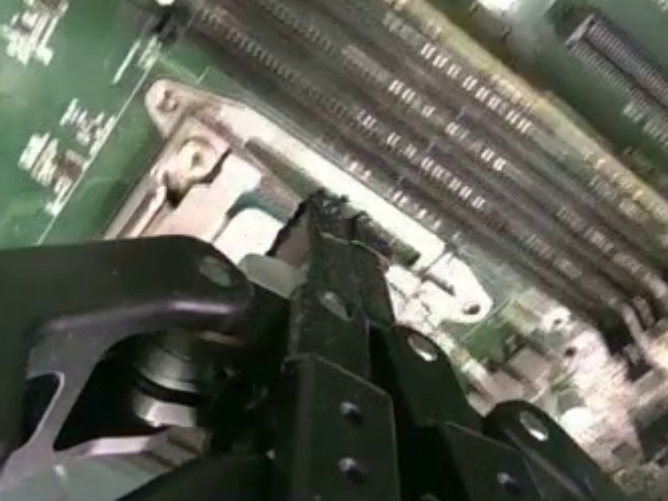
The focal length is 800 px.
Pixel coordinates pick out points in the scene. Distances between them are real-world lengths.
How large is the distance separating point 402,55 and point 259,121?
0.115 ft

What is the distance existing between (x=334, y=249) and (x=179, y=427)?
5.2 centimetres

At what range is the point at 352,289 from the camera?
0.448 feet

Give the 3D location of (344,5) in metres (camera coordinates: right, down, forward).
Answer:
(0.002, -0.050, 0.168)

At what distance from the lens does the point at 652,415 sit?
23.2 cm

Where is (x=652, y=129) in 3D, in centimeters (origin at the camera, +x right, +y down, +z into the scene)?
(7.1, -2.7, 18.4)

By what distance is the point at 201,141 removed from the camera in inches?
7.13

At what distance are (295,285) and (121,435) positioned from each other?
0.130ft

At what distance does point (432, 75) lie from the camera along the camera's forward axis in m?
0.176

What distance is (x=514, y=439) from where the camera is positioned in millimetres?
113

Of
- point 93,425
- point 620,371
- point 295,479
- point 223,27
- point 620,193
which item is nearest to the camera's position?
point 295,479

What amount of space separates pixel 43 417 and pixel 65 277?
17 mm

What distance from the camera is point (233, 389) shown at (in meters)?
0.111

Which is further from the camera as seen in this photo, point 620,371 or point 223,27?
point 620,371

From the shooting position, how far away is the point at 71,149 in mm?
190

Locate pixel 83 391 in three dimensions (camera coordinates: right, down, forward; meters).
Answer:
(-0.034, 0.019, 0.104)

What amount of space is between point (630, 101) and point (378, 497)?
12.7 centimetres

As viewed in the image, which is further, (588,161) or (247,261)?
(588,161)

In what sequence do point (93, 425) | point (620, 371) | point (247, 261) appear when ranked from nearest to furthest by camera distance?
1. point (93, 425)
2. point (247, 261)
3. point (620, 371)

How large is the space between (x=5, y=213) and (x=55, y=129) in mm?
29

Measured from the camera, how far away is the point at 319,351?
0.348ft

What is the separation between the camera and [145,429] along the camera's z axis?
104 mm

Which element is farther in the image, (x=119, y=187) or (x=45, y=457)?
(x=119, y=187)
